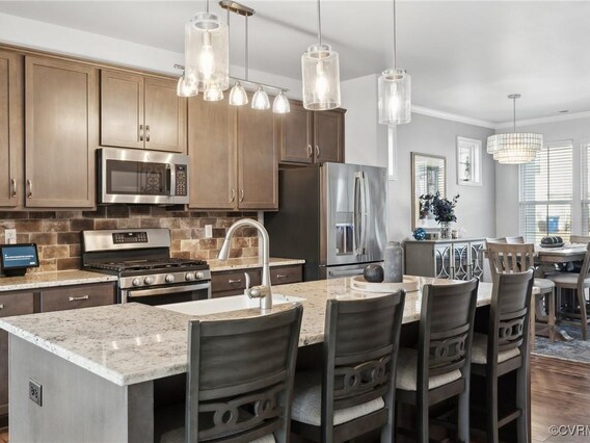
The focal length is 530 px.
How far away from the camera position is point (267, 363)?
1524 mm

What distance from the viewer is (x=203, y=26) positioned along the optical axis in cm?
204

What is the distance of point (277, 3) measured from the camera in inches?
135

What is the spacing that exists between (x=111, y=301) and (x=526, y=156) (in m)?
4.92

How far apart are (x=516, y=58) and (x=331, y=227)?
226 centimetres

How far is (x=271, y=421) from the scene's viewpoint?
158 cm

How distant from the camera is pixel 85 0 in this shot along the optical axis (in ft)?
11.0

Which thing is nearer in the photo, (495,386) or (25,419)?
(25,419)

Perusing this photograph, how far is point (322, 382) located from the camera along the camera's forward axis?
5.76 feet

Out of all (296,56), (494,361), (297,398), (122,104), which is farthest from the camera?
(296,56)

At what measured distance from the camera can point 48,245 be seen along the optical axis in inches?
149

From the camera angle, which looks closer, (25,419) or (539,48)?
(25,419)

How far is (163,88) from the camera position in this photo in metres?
4.11

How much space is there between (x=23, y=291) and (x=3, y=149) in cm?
93

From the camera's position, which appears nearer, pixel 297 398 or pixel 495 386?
pixel 297 398

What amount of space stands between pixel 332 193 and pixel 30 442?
3.22 meters

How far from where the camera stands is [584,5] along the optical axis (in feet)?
11.8

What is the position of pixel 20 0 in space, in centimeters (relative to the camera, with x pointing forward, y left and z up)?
(332, 175, 141)

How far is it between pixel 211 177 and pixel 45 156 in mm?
1341

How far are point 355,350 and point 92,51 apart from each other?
129 inches

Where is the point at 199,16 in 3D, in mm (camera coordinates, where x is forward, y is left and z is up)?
(2032, 368, 794)

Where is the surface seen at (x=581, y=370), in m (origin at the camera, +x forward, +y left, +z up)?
(4.32, -2.31, -1.21)

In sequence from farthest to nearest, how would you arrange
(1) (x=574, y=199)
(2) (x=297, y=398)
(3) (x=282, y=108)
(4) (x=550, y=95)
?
(1) (x=574, y=199) > (4) (x=550, y=95) > (3) (x=282, y=108) > (2) (x=297, y=398)
